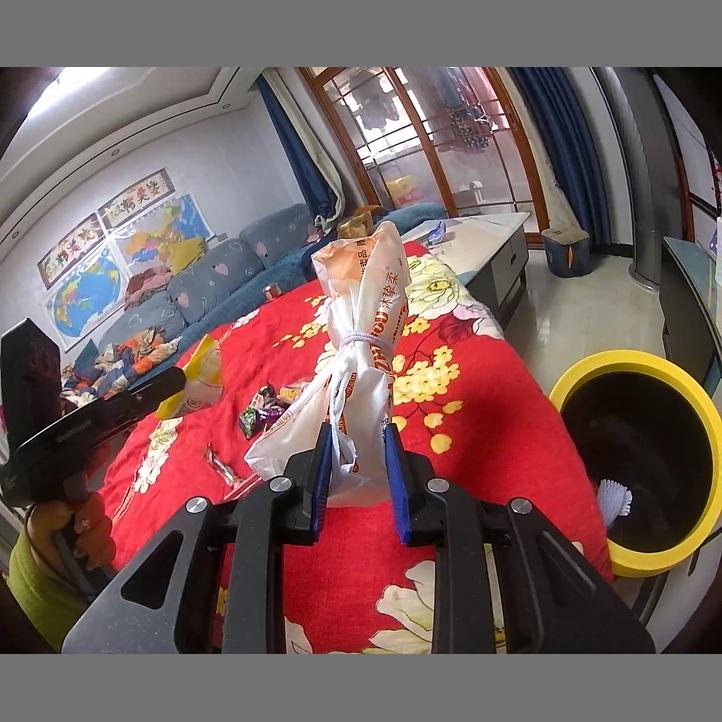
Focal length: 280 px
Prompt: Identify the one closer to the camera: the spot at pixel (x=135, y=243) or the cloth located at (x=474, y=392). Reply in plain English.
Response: That would be the cloth located at (x=474, y=392).

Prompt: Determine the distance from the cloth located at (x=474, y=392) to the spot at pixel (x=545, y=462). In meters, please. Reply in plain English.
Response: Best guess: 0.09 metres.

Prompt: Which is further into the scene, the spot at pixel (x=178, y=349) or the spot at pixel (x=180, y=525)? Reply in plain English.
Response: Farther: the spot at pixel (x=178, y=349)

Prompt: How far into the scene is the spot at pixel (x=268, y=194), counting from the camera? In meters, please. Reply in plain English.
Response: 2.72 metres.

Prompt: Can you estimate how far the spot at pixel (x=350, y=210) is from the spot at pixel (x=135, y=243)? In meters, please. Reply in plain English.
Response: I get 2.24 metres.

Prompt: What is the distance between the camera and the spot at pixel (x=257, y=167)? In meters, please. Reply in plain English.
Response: About 2.54 metres from the camera.

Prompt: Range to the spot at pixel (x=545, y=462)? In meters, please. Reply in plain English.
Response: Roughly 0.15 metres from the viewpoint.

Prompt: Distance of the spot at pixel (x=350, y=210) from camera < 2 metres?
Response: no

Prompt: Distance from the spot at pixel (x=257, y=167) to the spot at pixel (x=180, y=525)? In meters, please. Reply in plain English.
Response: ~3.64 metres

